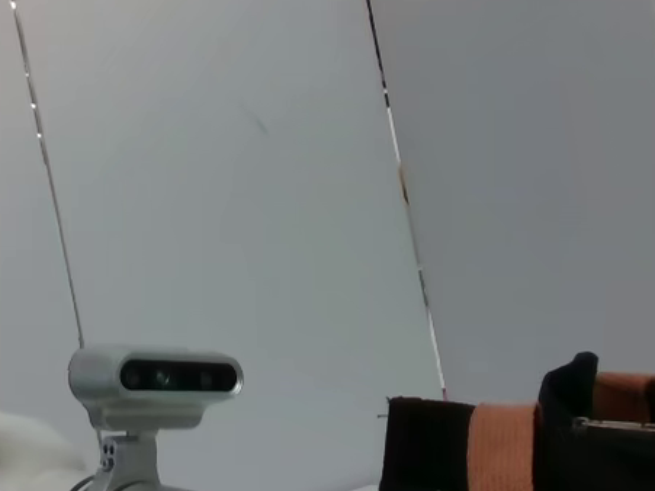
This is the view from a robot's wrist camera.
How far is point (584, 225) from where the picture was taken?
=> 76.7 centimeters
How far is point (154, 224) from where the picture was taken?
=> 89.3 centimeters
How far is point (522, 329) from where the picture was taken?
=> 85.1 centimeters
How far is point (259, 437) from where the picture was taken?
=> 94.2 centimeters
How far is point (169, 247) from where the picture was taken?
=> 89.9 centimeters
